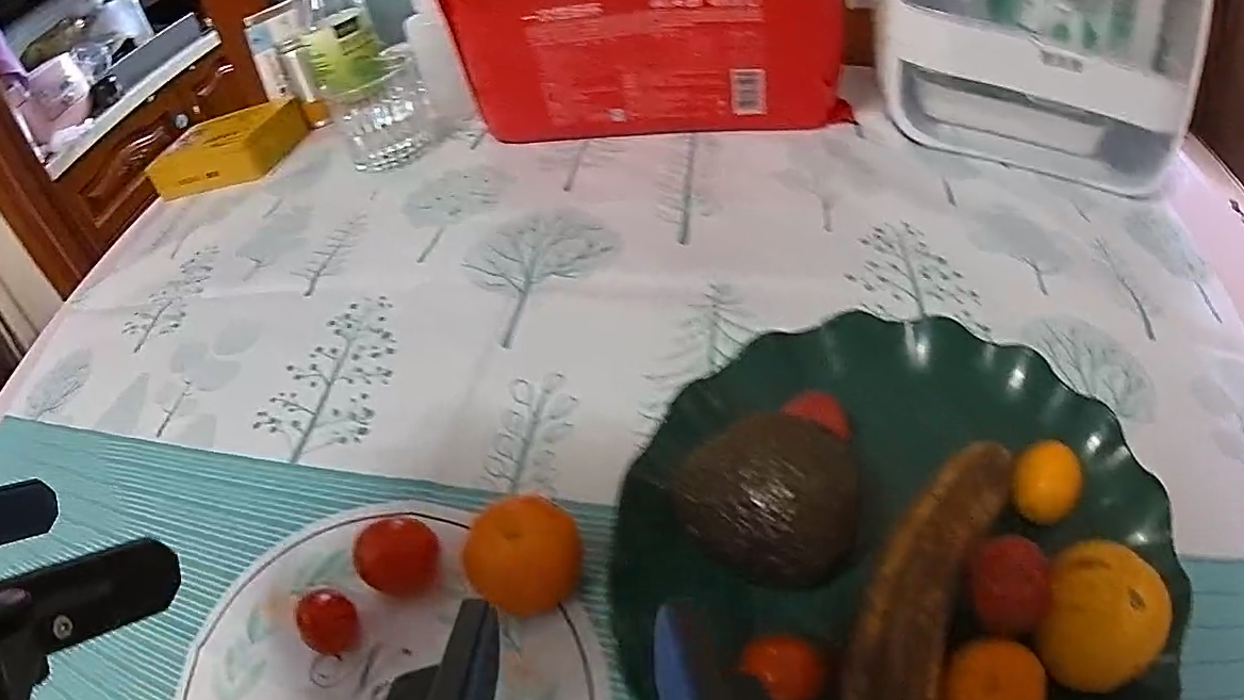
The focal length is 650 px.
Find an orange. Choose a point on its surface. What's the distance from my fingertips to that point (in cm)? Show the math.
Where the fingertips would meet: pixel (580, 626), depth ≈ 12.9 cm
Orange: pixel (522, 553), depth ≈ 23.0 cm
Forward = object depth - fingertip depth = 23.0 - 12.9 = 10.1 cm
Right of the fingertips ≈ -2.0 cm
Down from the fingertips ≈ 0.2 cm
Total distance = √(forward² + right² + down²) = √(10.1² + (-2.0)² + 0.2²) = 10.3 cm
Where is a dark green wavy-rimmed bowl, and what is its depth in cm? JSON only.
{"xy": [919, 390], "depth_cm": 26.3}
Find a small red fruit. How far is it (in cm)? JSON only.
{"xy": [327, 620], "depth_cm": 24.2}
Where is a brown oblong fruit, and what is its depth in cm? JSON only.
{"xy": [889, 683], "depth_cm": 17.2}
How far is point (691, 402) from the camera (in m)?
0.27
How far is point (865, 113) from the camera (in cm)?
44.1
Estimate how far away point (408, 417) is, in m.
0.33
